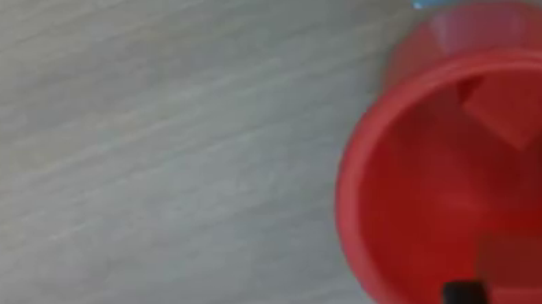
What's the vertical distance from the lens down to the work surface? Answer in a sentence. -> The camera is at 10.7 inches.
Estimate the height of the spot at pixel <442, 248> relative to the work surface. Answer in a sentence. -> Its height is 1.3 inches.
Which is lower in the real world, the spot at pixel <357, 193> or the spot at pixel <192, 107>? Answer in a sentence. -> The spot at pixel <192, 107> is lower.
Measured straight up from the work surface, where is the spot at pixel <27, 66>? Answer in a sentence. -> It's 0.0 inches up.
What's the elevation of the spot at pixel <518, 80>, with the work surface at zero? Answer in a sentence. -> It's 1.2 inches up.
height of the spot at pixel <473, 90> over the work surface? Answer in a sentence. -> It's 1.1 inches up.
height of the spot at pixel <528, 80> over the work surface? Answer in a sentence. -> It's 1.1 inches up.
